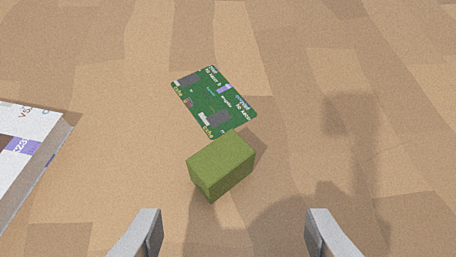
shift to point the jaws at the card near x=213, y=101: Left 1 in, up 1 in.
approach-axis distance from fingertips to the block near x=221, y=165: 2 in.
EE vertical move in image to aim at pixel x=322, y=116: Up.
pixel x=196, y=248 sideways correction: Left 1 in.
